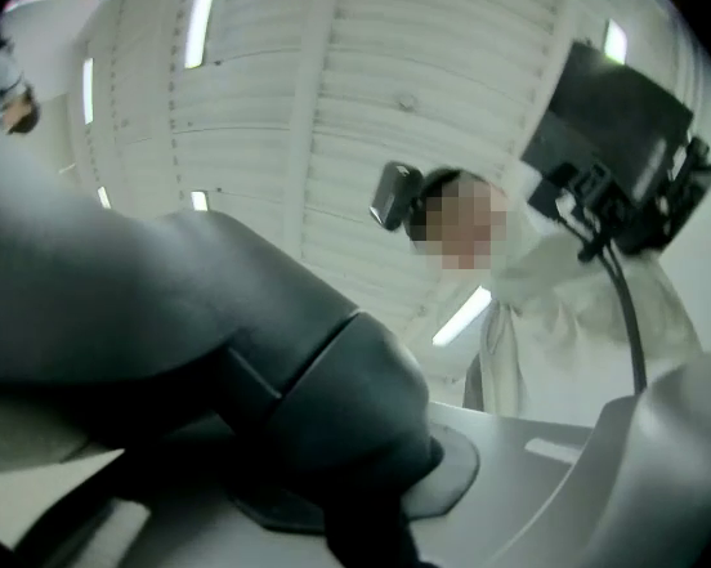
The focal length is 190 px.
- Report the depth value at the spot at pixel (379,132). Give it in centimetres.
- 128.2 centimetres.
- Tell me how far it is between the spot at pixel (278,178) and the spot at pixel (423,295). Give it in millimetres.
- 1948 millimetres.
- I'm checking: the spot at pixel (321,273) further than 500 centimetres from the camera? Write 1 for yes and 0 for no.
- 0
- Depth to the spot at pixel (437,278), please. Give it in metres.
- 1.989 metres.
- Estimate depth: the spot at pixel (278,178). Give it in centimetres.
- 165.8 centimetres.
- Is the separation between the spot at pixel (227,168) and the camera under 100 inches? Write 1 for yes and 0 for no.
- 1
